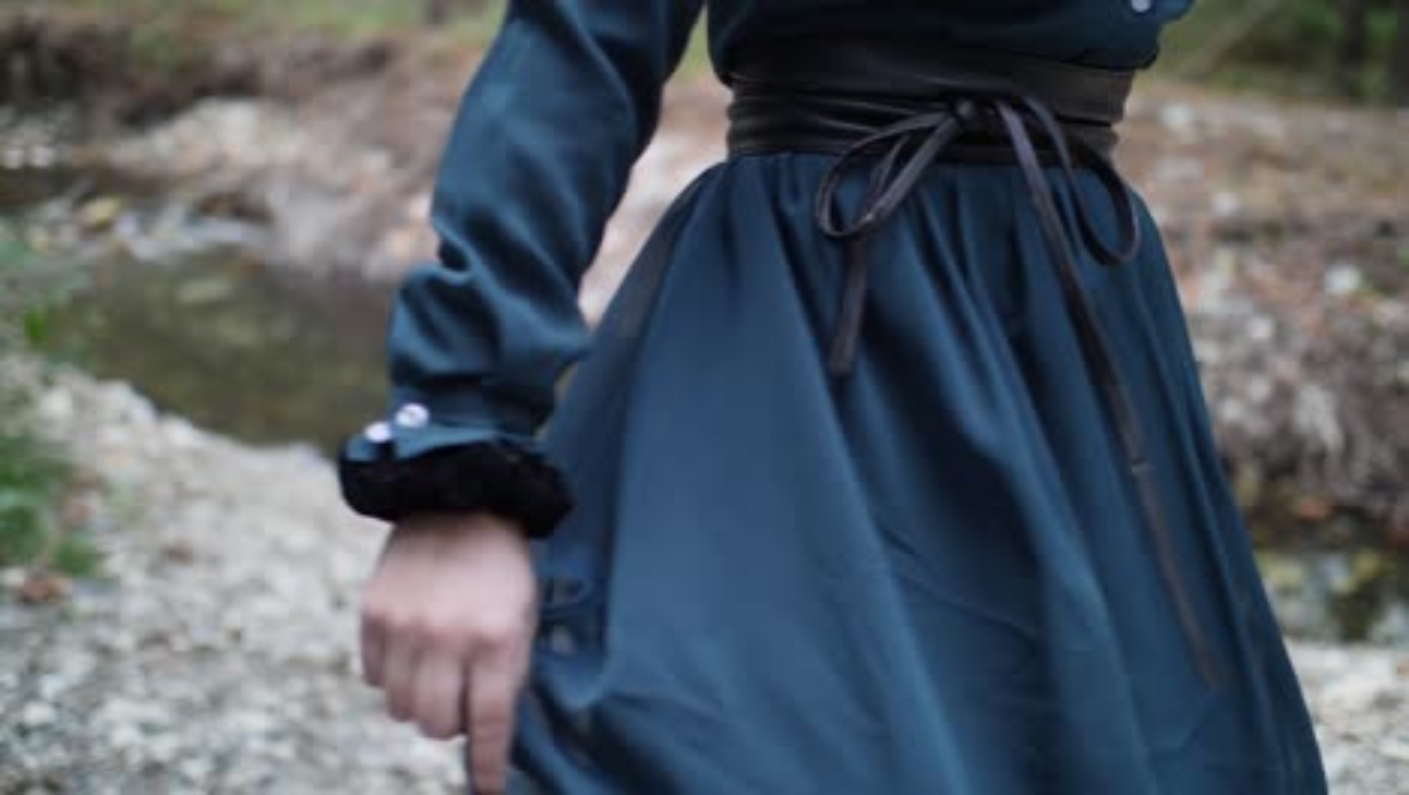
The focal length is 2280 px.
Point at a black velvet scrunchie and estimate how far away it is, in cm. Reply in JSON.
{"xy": [462, 486], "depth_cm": 112.2}
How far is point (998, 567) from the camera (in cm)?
122.9
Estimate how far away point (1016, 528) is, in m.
1.223
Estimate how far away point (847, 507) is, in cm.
118.8
